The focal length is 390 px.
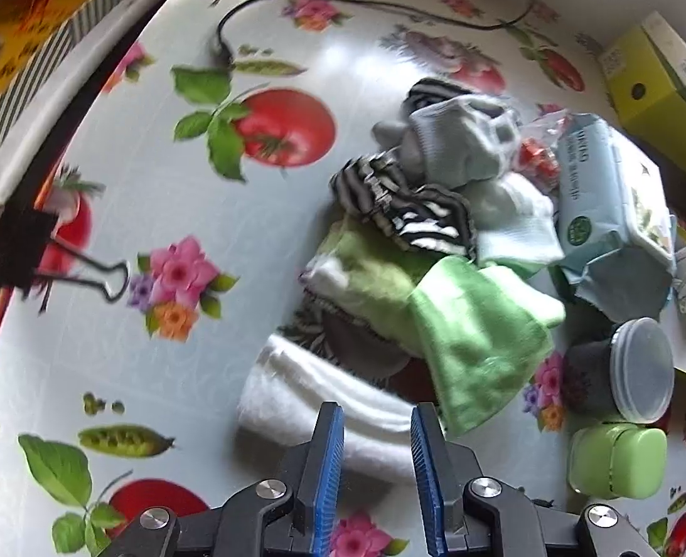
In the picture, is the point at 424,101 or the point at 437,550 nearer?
the point at 437,550

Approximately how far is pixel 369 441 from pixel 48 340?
0.18 metres

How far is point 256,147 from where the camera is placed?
0.23m

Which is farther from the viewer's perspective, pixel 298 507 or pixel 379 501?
pixel 379 501

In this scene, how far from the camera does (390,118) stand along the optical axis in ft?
0.85

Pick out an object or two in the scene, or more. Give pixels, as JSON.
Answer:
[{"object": "white folded cloth", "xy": [314, 404]}]

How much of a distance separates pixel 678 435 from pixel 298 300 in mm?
392

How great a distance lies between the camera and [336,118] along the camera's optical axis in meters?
0.25

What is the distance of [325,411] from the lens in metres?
0.11

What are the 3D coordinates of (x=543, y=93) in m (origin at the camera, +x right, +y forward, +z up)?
(0.197, 0.323, 0.194)

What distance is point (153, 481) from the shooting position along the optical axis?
16.3 centimetres

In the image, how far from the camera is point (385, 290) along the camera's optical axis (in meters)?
0.18

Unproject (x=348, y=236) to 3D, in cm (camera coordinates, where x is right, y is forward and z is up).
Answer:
(0.2, 18.5, 2.0)

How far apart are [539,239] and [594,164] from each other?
9.7 centimetres

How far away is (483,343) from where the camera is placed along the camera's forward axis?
0.596ft

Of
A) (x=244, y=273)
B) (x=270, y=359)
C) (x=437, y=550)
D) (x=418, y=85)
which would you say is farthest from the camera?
(x=418, y=85)

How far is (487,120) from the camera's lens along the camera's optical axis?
0.21 meters

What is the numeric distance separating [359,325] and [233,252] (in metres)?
0.08
